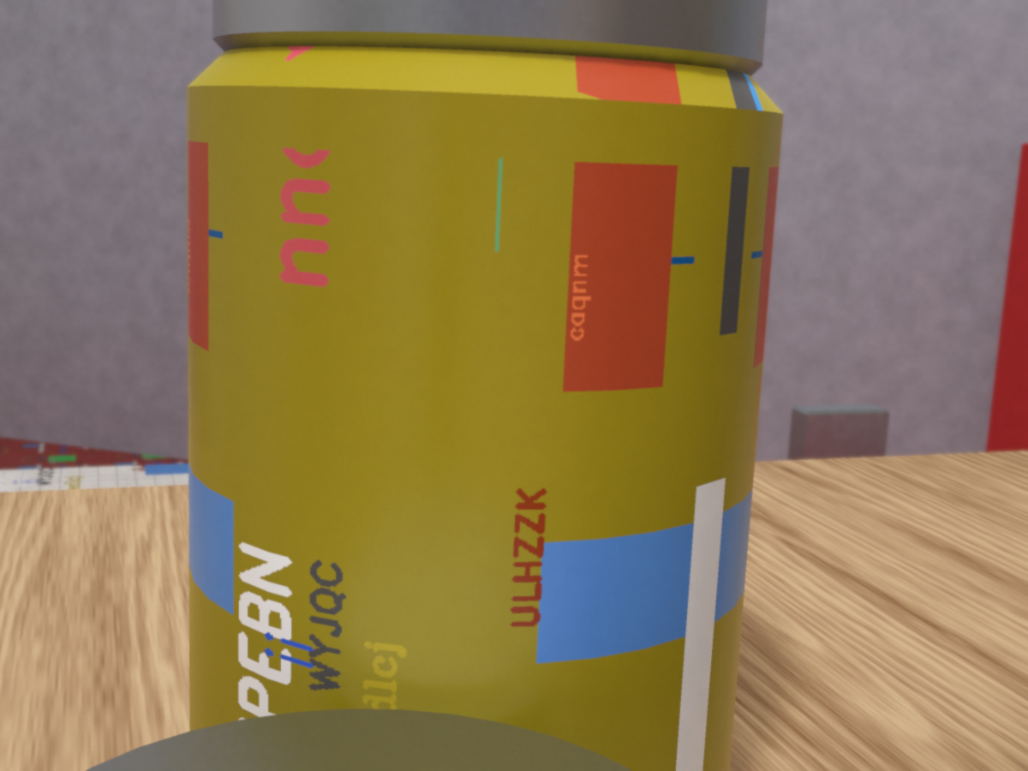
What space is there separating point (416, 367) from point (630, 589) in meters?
0.042

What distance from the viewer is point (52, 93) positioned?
3628 mm

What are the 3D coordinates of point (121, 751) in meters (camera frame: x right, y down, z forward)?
(-0.068, 0.063, 0.224)

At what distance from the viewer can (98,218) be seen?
143.94 inches

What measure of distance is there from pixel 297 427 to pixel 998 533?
27.1 cm

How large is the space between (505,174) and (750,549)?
21.7 centimetres

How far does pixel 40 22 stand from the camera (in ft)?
11.810

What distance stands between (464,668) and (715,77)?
0.278 feet

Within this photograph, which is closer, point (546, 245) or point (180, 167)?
point (546, 245)

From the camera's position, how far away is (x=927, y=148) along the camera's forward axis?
9.899 feet

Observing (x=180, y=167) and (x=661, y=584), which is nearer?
(x=661, y=584)

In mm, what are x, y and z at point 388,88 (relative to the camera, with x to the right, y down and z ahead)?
(-15, -36, 156)

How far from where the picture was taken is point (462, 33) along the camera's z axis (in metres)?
0.156

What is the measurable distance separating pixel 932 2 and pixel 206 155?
307.8 centimetres

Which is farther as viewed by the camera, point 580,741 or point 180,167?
point 180,167

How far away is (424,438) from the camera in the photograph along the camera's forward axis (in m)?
0.163

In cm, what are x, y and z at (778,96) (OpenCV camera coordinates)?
(63.3, -69.2, 308.9)

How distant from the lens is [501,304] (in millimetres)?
159

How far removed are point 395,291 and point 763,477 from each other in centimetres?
28.8

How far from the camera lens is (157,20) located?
3501mm

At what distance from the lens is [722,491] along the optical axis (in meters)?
0.182
